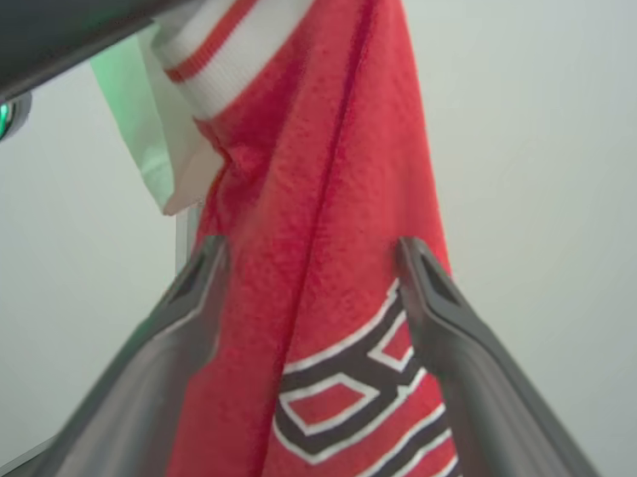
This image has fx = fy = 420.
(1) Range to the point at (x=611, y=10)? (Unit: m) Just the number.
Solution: 0.460
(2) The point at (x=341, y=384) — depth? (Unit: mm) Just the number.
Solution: 117
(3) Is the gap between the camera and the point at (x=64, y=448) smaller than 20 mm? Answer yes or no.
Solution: no
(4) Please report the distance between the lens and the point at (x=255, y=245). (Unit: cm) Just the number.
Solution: 11.3
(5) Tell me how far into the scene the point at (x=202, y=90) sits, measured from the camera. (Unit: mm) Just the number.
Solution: 110
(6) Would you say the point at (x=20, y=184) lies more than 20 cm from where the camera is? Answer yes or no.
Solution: yes
